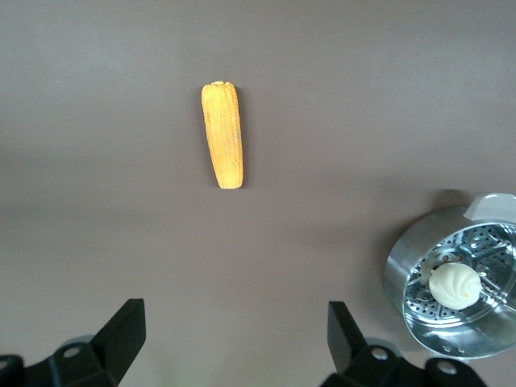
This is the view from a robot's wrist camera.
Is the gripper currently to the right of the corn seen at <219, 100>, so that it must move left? yes
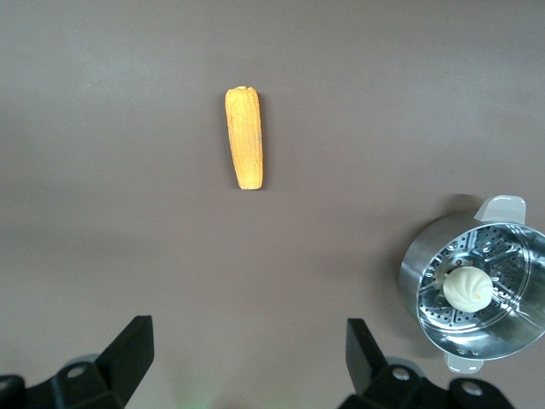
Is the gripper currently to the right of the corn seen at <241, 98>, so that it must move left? yes
